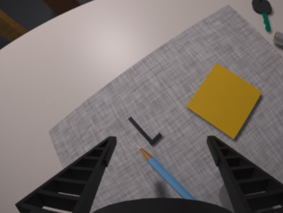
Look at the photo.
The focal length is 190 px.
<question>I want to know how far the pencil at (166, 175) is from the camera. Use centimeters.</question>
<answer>17.0 centimeters</answer>
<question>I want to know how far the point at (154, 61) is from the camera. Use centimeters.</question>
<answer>20.9 centimeters</answer>
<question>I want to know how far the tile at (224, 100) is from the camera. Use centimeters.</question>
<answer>17.3 centimeters</answer>
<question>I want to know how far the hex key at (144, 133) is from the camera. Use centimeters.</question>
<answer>19.0 centimeters</answer>
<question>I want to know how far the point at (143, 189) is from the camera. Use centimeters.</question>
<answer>18.1 centimeters</answer>
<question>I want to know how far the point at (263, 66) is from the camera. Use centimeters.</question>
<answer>17.1 centimeters</answer>
